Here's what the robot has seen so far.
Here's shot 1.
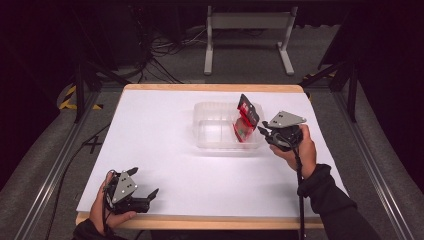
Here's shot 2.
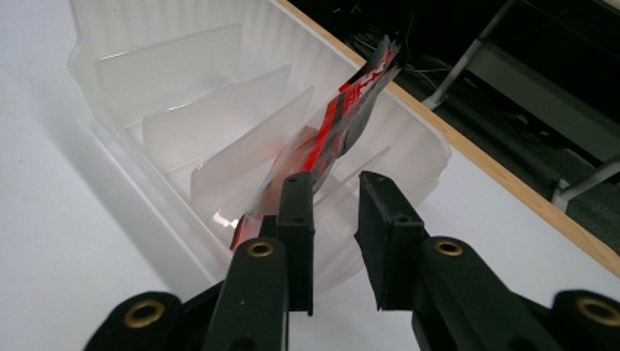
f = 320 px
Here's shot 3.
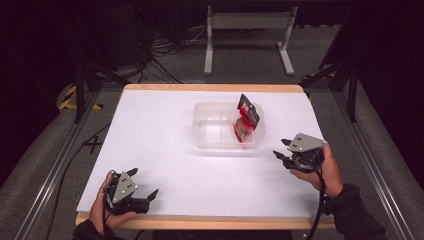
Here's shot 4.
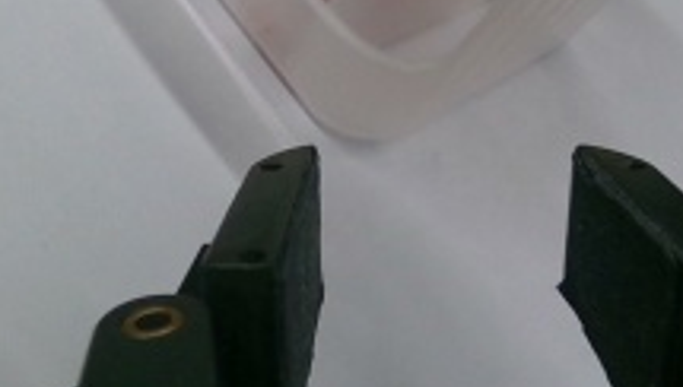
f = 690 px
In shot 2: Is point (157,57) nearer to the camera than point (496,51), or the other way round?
point (157,57)
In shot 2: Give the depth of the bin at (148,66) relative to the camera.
23 cm
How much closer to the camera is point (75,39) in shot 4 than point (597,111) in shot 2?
110 cm
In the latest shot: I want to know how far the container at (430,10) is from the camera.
24 cm
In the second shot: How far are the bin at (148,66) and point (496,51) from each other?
161 cm
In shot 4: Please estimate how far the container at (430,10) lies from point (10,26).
13 cm
